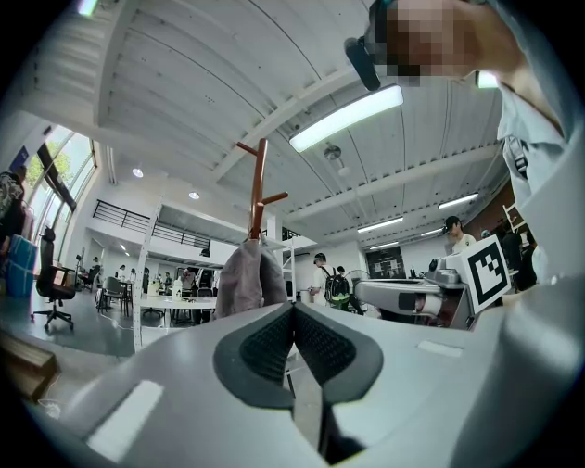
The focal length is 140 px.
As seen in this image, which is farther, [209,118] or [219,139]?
[219,139]

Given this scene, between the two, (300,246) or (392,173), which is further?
(300,246)

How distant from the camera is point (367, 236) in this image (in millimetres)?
4301

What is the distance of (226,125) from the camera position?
1.322m

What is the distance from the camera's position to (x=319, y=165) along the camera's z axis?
6.624ft

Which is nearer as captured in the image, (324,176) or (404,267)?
(324,176)

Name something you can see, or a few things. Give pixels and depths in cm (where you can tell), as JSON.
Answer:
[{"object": "rack", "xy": [259, 186], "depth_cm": 39.6}, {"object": "cap", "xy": [243, 280]}]

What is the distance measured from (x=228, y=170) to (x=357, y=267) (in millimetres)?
4258

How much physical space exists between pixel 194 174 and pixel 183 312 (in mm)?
3034

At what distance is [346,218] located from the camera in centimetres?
358.3

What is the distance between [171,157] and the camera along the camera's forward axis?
1546mm

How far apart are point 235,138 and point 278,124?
2.107 feet

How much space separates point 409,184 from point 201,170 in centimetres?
389.1

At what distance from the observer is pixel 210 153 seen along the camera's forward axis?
1.657 metres

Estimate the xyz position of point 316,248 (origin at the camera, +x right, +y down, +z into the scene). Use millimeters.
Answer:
(829, 512, 4750)

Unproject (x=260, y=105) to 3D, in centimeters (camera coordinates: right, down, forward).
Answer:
(-33.4, -137.1, 115.2)

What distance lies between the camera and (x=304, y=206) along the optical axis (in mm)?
3112

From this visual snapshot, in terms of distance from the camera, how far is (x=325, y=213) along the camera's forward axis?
331.0 centimetres
